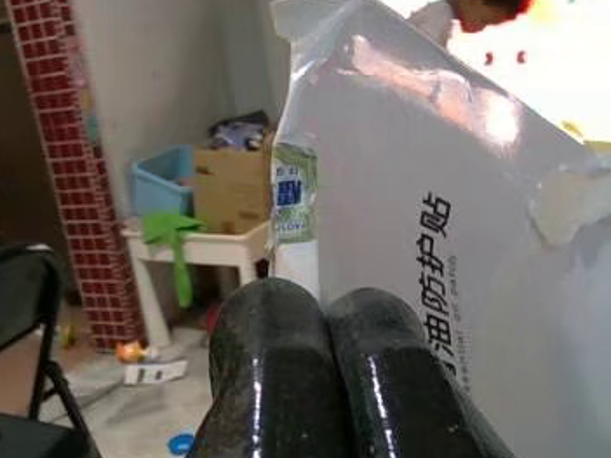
**Which one is closer up, the spot at pixel column 376, row 385 or the spot at pixel column 498, row 143?**
The spot at pixel column 376, row 385.

**What's the distance to the spot at pixel column 531, row 157 from the camera position? No need to be exact.**
164 mm.

**Quick one: depth of the spot at pixel column 79, row 437? No need to be exact.**
1091 mm.

**So how far away from us is the spot at pixel column 446, row 124 in this picture? No need to be exact.**
153 mm.

**How far away does the spot at pixel column 557, row 246 sit from the point where this was shot? No need to be exact.**
162 mm.

**Need depth of the spot at pixel column 436, row 220 from the camera. No need to be exact.**
142 mm.

